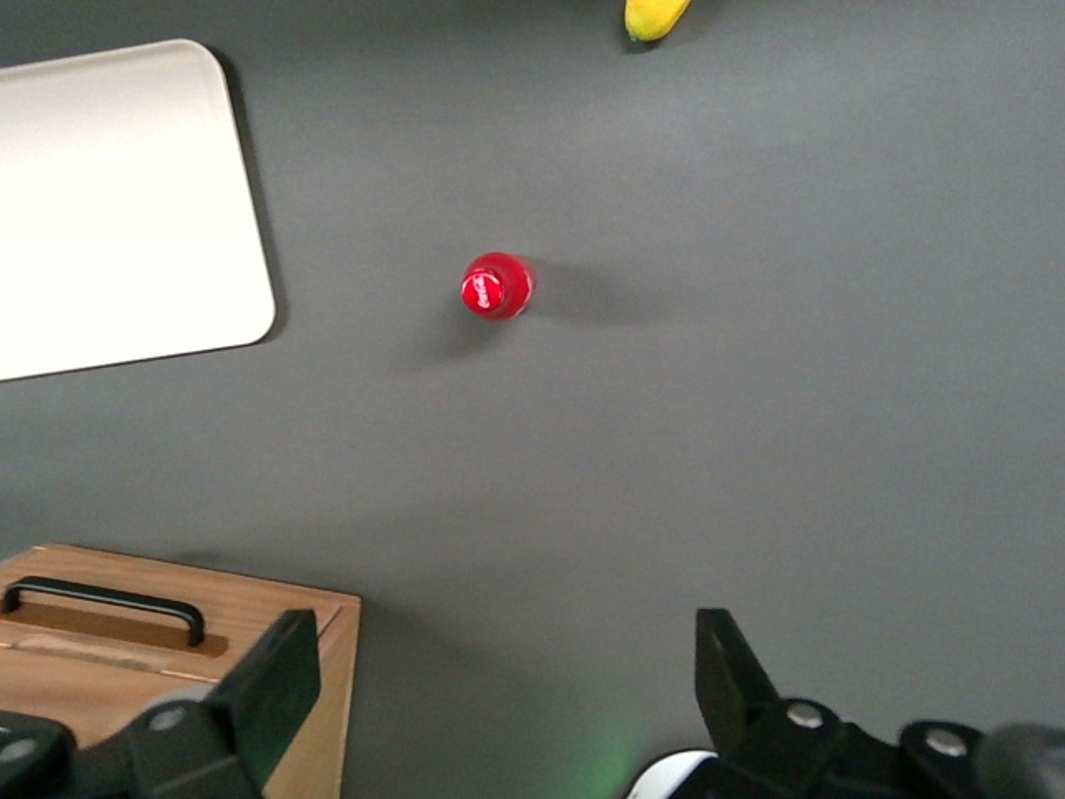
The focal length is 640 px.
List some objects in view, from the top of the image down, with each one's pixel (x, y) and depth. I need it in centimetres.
1. white tray: [128, 228]; 58.0 cm
2. red bottle: [496, 285]; 41.8 cm
3. wooden box: [90, 668]; 48.5 cm

